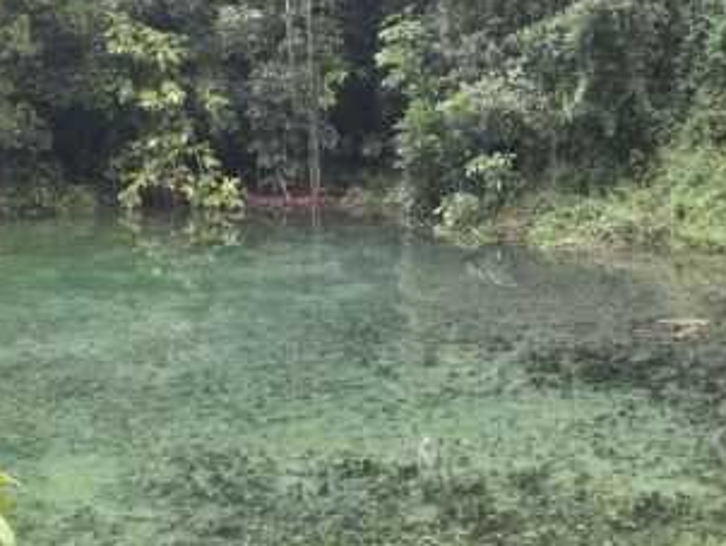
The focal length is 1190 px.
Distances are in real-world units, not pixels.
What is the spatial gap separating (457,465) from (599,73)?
7759mm

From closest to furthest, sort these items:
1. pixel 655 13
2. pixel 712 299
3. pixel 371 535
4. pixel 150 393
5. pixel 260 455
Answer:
pixel 371 535 → pixel 260 455 → pixel 150 393 → pixel 712 299 → pixel 655 13

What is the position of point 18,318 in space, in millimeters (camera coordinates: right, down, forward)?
(-2145, 282, 7680)

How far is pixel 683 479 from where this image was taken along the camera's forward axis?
162 inches

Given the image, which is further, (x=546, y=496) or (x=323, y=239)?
(x=323, y=239)

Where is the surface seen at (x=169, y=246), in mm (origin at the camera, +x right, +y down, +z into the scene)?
(-1788, -250, 11272)

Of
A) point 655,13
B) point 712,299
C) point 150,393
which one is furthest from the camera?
point 655,13

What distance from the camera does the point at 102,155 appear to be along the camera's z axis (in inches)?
617

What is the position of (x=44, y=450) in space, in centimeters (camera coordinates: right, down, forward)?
(-122, 68, 474)

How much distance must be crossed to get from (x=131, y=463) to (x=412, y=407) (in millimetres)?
1265

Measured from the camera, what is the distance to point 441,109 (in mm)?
11960

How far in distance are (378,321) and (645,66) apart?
18.3ft

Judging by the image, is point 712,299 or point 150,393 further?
point 712,299

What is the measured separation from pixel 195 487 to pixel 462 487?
0.94m

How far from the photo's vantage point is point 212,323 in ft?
24.3

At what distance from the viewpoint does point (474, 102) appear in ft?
38.1

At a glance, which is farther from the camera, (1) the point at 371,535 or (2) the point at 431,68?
(2) the point at 431,68

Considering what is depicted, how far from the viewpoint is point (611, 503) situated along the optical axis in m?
3.92

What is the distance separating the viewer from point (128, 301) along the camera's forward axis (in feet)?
27.0

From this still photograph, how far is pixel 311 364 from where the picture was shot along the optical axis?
616 centimetres

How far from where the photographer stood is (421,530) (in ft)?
12.3

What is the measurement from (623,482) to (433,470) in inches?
27.3

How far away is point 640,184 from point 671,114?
778 mm
